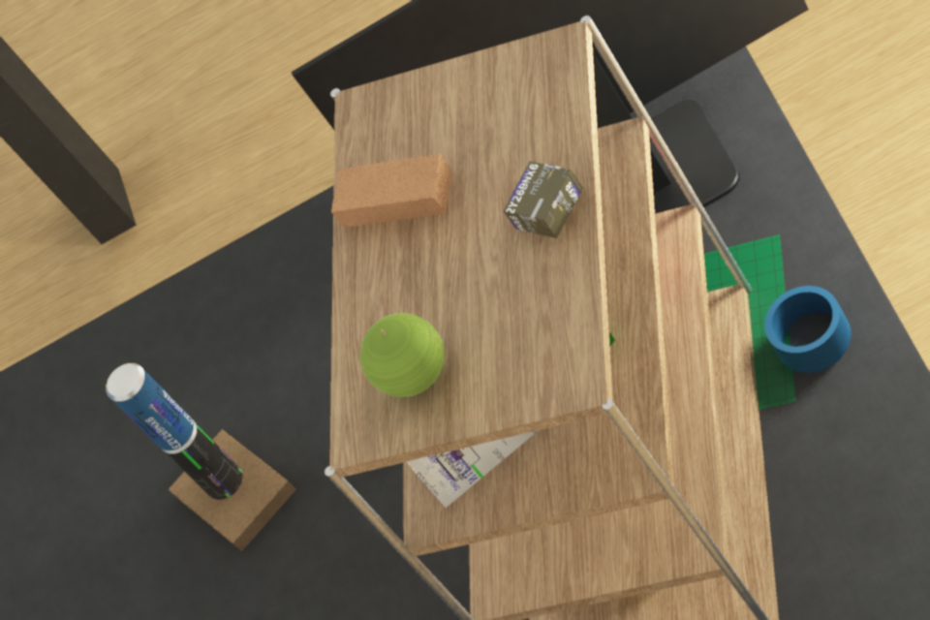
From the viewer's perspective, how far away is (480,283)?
104.38 inches

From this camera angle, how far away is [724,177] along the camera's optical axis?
3.301 meters

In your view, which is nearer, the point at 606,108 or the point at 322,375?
the point at 606,108

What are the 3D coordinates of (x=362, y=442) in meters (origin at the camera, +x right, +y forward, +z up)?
(-0.102, 2.604, -0.132)

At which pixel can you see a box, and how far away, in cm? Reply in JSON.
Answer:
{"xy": [244, 503], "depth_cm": 331.7}

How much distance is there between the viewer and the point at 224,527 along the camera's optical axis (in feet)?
10.857

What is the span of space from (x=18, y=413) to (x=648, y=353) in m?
1.176

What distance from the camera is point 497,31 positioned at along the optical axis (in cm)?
307.5

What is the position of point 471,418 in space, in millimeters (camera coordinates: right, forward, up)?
(6, 2566, -106)

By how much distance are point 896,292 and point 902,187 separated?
0.617ft

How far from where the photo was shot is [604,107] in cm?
318.9

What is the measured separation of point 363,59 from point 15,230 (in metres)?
1.813

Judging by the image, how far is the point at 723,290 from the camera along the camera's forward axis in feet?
10.501

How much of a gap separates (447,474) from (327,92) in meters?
0.566

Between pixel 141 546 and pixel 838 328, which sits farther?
pixel 141 546

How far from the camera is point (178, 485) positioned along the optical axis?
3376mm

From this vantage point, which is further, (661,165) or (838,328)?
(661,165)

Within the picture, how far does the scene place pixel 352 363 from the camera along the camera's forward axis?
266.3 centimetres
